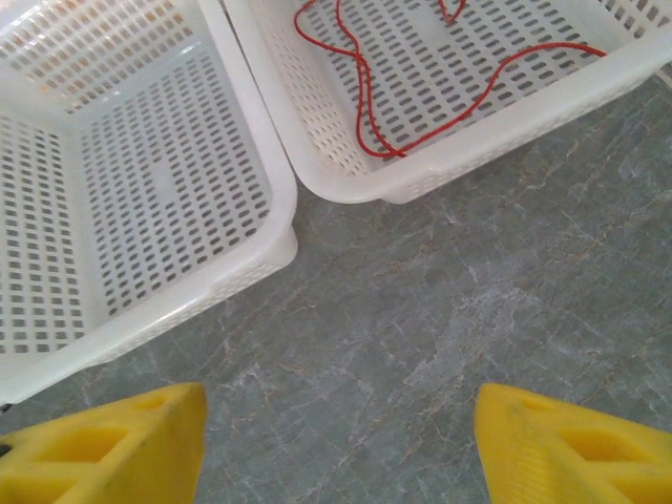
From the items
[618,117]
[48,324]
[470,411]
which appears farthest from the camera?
[48,324]

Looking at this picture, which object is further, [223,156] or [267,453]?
[223,156]

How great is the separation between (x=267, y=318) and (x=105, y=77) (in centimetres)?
32.1

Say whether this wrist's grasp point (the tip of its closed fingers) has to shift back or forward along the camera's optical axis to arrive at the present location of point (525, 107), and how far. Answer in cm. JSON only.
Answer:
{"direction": "forward", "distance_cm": 9.5}

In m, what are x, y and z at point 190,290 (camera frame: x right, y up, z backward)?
(-0.078, -0.022, -0.213)

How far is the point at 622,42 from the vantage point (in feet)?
0.920

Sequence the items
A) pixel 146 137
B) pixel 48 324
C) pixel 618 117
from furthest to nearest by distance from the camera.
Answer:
pixel 146 137, pixel 48 324, pixel 618 117

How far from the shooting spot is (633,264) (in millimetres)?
248

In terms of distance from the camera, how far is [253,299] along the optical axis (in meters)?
0.321

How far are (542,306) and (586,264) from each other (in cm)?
3.8

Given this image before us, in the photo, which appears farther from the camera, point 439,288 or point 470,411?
point 439,288

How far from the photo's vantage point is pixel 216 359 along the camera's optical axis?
1.034 ft

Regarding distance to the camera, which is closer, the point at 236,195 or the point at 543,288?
the point at 543,288

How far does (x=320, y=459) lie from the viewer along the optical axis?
26.9 centimetres

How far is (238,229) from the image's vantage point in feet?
1.102

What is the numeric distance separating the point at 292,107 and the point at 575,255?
0.198m

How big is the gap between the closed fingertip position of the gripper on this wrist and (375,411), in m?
0.190

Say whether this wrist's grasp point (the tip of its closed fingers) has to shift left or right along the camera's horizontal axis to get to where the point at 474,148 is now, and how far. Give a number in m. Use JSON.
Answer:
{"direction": "right", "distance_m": 0.062}

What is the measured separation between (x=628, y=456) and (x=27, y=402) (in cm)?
44.8

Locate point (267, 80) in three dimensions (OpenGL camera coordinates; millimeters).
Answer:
(-43, 100, -243)

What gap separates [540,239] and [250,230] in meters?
0.215

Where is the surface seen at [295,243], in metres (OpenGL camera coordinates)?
(-0.033, 0.004, -0.301)

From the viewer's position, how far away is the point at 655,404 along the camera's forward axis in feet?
0.734

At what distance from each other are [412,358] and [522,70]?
226mm

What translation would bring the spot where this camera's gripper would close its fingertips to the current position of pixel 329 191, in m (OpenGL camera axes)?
(-0.006, 0.064, -0.113)

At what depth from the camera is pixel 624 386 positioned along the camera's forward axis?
9.07 inches

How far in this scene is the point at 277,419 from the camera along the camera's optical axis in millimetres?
286
